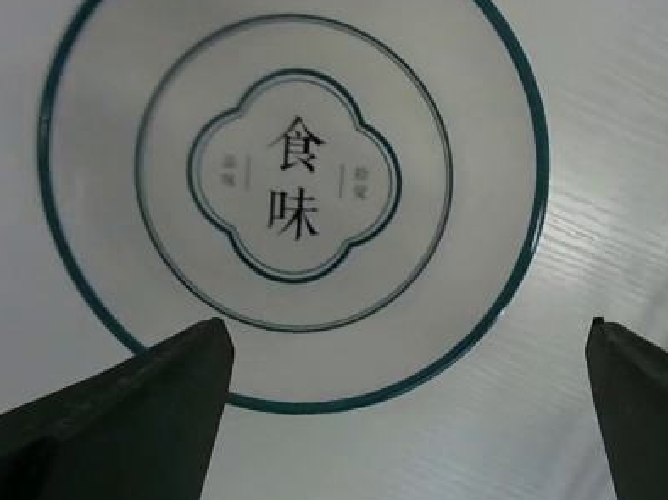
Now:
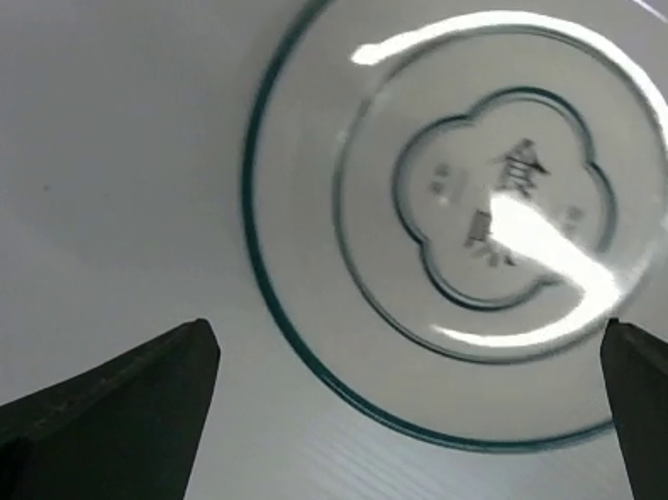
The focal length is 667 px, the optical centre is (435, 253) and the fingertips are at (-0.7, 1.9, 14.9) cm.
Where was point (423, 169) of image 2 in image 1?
[210, 165]
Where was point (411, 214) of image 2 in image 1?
[211, 207]
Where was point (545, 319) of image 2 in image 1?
[361, 278]
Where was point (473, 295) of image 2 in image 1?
[289, 270]
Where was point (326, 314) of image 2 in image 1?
[159, 314]
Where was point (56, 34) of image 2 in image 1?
out of view
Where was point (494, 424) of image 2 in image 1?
[341, 384]
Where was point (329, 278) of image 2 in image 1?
[155, 281]
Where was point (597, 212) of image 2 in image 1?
[381, 169]
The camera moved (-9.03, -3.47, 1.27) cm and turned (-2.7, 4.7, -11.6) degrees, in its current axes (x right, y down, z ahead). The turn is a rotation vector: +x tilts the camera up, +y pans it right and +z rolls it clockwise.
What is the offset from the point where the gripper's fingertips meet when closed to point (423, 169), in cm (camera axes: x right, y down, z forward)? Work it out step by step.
Match in image 1: (210, 165)
Lens distortion: small
Corrected for the turn = (210, 165) rotated by (2.7, -4.7, 11.6) degrees = (172, 79)
Disparity in x = 172 - 423 = -251 px
Pixels from centre = 172 - 435 = -263 px
Depth = (focal length * move right - pixels from centre * move ahead) / disparity = (667 * (-9.03) - (-263) * 1.27) / (-251) = (-6023.01 - (-334.01)) / (-251) = -5689 / (-251) = 22.7 cm
Right of the camera = (x - centre x) * depth / focal length = (423 - 435) * 22.7 / 667 = -0.4 cm
Down from the camera = (y - centre y) * depth / focal length = (169 - 253) * 22.7 / 667 = -2.9 cm
From the fingertips = (right, down, depth) - fingertips = (-0.4, -2.9, 22.7) - (-0.7, 1.9, 14.9) = (0.3, -4.8, 7.8) cm
If I closed now, would that point be between the fingertips? no
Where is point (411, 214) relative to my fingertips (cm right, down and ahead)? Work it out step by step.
Match in image 1: (211, 207)
Lens distortion: small
Corrected for the turn = (211, 207) rotated by (2.7, -4.7, 11.6) degrees = (165, 122)
Disparity in x = 165 - 411 = -246 px
Pixels from centre = 165 - 435 = -270 px
Depth = (focal length * move right - pixels from centre * move ahead) / disparity = (667 * (-9.03) - (-270) * 1.27) / (-246) = (-6023.01 - (-342.9)) / (-246) = -5680.11 / (-246) = 23.1 cm
Right of the camera = (x - centre x) * depth / focal length = (411 - 435) * 23.1 / 667 = -0.8 cm
Down from the camera = (y - centre y) * depth / focal length = (214 - 253) * 23.1 / 667 = -1.4 cm
From the fingertips = (right, down, depth) - fingertips = (-0.8, -1.4, 23.1) - (-0.7, 1.9, 14.9) = (-0.1, -3.3, 8.2) cm
If I closed now, would that point be between the fingertips? no
